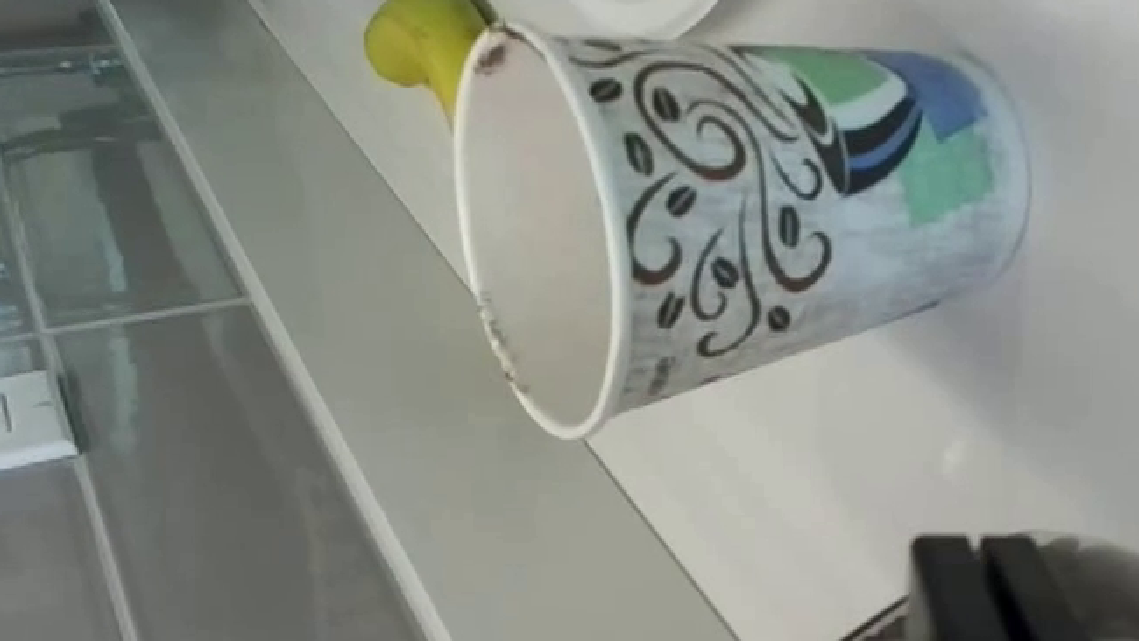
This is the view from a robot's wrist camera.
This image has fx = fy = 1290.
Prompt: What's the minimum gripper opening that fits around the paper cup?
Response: 6.7cm

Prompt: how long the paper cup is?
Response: 12.9cm

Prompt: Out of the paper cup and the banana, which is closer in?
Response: the paper cup

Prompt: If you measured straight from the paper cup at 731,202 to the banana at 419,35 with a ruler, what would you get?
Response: 36.9cm

